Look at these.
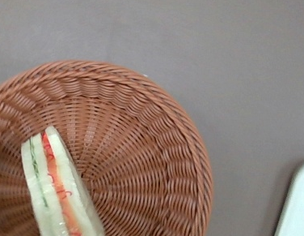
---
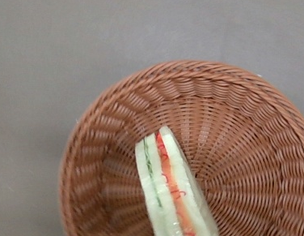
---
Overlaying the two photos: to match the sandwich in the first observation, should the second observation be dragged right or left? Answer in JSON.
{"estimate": "left"}
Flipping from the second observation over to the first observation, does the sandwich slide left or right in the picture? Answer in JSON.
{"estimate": "left"}
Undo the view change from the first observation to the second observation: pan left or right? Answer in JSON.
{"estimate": "right"}
